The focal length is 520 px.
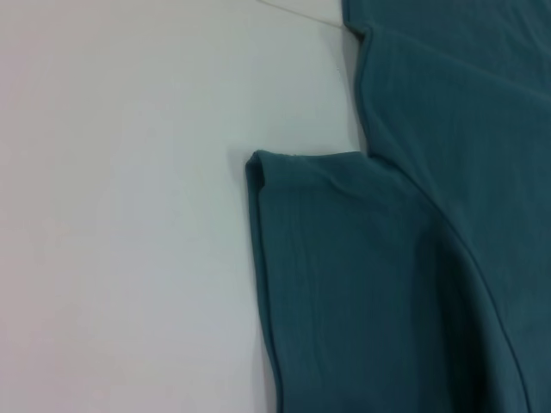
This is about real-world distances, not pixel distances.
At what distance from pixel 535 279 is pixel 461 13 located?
0.729 feet

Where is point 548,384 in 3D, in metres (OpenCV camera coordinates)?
(0.131, 0.082, 0.248)

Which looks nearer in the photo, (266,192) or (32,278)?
(32,278)

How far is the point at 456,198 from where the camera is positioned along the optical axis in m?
0.287

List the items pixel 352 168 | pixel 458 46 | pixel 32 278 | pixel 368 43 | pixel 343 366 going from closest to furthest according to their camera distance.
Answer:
pixel 32 278 → pixel 343 366 → pixel 352 168 → pixel 368 43 → pixel 458 46

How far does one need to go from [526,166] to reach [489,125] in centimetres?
3.5

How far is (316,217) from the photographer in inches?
9.77

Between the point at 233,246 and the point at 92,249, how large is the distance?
5.7 centimetres

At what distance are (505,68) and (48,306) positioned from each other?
348 millimetres

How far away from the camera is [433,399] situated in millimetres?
226

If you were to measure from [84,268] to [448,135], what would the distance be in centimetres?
22.4

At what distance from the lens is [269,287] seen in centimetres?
21.8

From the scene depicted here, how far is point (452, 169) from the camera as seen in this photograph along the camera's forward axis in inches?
11.87

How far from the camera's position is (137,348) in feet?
0.618

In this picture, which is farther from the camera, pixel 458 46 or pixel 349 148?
pixel 458 46

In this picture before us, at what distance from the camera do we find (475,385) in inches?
9.37

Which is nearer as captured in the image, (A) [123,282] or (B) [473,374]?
(A) [123,282]

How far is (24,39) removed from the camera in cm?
23.5

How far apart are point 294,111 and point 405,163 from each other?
6.8cm

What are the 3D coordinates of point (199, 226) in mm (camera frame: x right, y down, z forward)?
(-30, 7, 223)

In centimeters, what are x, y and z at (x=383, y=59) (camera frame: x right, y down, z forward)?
(7.0, -9.4, 32.8)

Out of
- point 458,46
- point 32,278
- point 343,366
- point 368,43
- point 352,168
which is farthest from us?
point 458,46

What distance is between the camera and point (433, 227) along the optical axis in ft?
0.888
